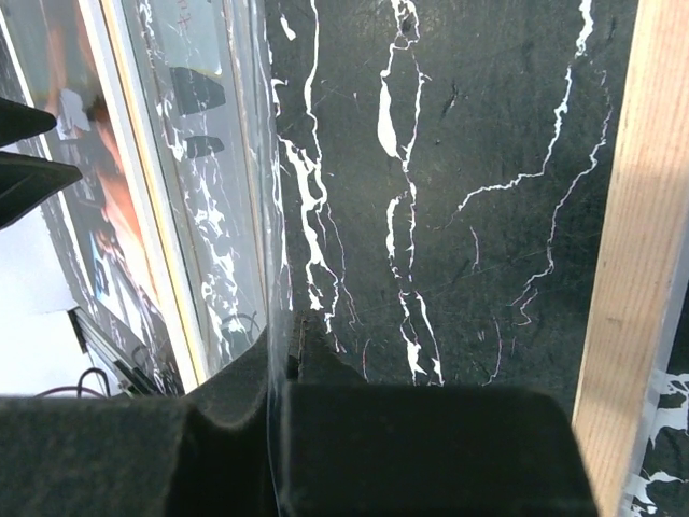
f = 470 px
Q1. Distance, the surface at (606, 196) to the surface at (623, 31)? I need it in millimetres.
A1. Straight line: 41mm.

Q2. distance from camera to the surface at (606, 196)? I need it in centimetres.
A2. About 13.1cm.

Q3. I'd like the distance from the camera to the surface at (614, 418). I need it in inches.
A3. Somewhere near 5.1in.

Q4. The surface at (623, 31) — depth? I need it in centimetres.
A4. 11.6cm from the camera.

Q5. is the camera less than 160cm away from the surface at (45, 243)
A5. yes

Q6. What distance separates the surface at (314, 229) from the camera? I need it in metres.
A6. Roughly 0.230m from the viewpoint.

